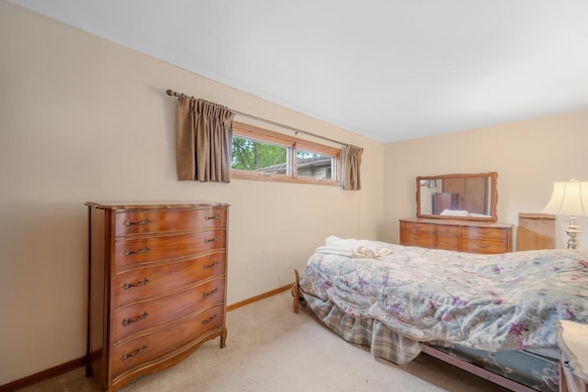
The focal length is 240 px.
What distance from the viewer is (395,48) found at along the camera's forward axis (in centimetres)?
186

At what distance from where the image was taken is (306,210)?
3.40 meters

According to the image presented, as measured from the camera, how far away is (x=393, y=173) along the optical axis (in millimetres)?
4806

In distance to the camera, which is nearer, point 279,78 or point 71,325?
point 71,325

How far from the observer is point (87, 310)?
1.70 m

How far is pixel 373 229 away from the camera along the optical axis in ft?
15.5

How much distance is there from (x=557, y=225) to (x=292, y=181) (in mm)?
3539

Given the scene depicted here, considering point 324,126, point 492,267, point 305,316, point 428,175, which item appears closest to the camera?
point 492,267

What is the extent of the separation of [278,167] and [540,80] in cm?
282

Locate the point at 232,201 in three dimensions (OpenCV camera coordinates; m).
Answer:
(-0.67, 0.05, 2.57)

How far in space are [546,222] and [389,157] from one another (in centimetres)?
242

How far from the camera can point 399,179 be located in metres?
4.72

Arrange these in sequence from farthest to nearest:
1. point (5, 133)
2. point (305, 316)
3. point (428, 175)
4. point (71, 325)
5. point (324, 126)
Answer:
point (428, 175), point (324, 126), point (305, 316), point (71, 325), point (5, 133)

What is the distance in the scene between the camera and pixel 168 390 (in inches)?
59.9

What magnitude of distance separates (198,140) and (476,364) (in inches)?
103

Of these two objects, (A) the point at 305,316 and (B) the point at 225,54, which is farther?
(A) the point at 305,316

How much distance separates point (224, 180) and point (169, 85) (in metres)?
0.98

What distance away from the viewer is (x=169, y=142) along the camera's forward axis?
2.11 m

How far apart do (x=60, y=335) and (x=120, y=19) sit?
220 cm

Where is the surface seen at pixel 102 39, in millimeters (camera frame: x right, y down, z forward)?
(-1446, -1182, 1729)

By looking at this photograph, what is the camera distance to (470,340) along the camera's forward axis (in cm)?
146

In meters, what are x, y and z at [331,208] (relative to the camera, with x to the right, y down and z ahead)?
(0.58, 0.18, 3.80)

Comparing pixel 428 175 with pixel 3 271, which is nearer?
pixel 3 271
